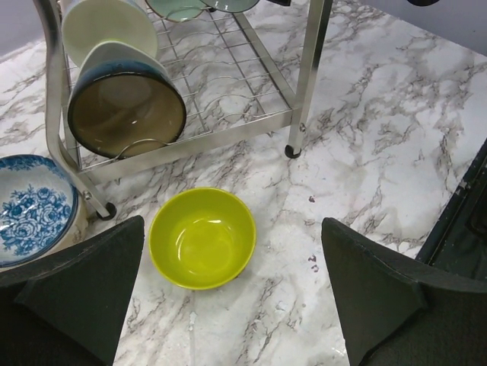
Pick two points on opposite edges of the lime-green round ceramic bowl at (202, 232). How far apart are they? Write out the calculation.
Real span ≈ 11.3 cm
Opposite edges: (148, 238), (256, 238)
Apparent span = 256 − 148 = 108 px
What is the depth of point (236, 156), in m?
0.426
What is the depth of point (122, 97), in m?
0.345
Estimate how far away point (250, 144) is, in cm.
43.7
